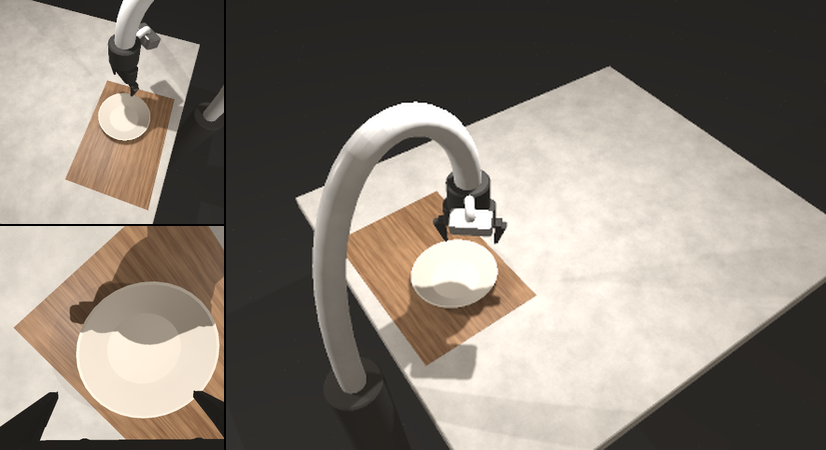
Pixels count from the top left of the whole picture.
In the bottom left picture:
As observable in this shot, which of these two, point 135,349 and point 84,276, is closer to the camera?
point 84,276

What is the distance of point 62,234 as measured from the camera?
201mm

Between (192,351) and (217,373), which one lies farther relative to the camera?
(217,373)

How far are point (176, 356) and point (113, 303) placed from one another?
10.0cm

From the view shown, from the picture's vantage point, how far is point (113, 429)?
0.867 ft

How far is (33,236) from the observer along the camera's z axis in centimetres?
20.0

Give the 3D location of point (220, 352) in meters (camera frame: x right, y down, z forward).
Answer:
(0.129, 0.017, 0.246)

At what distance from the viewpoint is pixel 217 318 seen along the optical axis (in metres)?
0.235

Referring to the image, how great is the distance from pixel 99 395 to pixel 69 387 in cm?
4.2

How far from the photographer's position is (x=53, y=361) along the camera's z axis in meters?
0.235

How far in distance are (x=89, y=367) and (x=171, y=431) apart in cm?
14.6

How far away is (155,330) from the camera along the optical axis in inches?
9.03

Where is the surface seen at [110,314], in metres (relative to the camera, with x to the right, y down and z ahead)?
(-0.001, -0.025, 0.212)

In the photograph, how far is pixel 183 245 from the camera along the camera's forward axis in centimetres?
21.2

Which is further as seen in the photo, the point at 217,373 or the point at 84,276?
the point at 217,373

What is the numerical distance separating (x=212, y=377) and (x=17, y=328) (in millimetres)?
238

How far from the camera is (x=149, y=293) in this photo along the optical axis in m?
0.205
